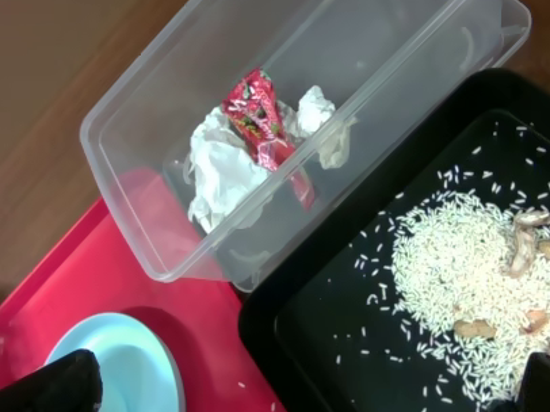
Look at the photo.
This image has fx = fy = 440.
> Before grasping the black tray @ (286, 335), does the gripper need to go left?
[A] No
[B] Yes
B
> How far to go forward till I'm level with the black tray @ (286, 335)?
[A] 373mm
[B] 204mm
B
